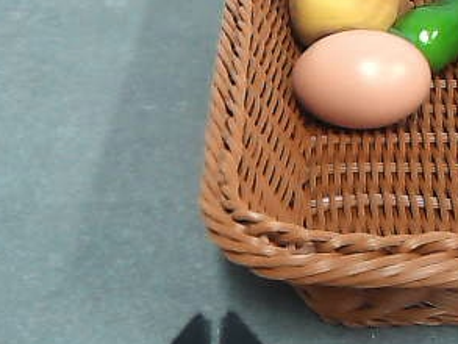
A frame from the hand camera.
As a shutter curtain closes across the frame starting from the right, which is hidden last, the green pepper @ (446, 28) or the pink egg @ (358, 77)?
The pink egg
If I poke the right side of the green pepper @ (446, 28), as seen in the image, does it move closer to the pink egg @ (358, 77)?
Yes
